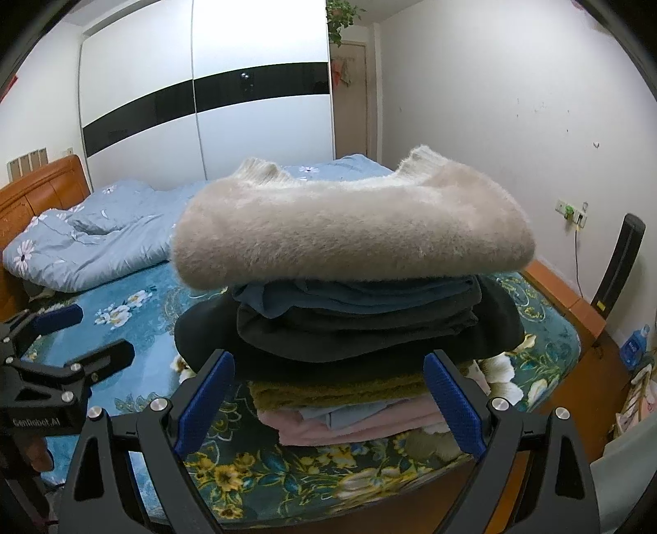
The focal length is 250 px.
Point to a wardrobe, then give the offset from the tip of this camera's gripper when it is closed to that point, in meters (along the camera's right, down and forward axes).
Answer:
[205, 107], offset (-0.909, -1.336, 1.247)

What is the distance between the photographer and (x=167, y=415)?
6.7cm

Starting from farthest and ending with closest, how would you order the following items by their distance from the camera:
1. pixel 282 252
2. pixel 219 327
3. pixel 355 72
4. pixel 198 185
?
pixel 355 72, pixel 198 185, pixel 219 327, pixel 282 252

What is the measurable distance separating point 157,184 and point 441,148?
104.66 inches

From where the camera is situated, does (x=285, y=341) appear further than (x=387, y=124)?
No

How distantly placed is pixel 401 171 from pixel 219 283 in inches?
10.27

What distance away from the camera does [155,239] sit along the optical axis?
2.355ft

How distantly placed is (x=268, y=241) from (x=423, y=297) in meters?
0.15

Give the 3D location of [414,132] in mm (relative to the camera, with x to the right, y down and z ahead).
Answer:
(1028, -1770, 2478)

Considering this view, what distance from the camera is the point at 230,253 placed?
0.527 feet

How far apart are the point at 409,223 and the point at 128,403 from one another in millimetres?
518

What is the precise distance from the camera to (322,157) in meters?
1.91

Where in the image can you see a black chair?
(620, 267)

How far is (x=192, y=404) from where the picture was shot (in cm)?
7.4

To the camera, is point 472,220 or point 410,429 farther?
point 410,429

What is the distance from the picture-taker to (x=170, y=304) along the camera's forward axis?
53.8cm

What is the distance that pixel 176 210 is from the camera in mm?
913

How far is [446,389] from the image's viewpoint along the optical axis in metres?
0.09

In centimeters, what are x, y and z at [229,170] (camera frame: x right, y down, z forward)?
(-77.0, -86.8, 172.6)
